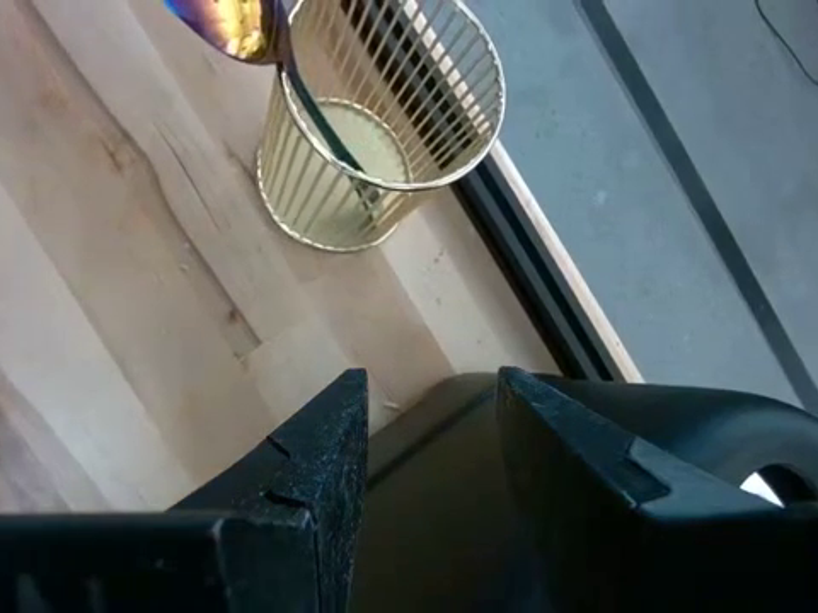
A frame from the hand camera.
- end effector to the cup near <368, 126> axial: 20.2 centimeters
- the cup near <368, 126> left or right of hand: left
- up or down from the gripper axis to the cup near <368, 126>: up
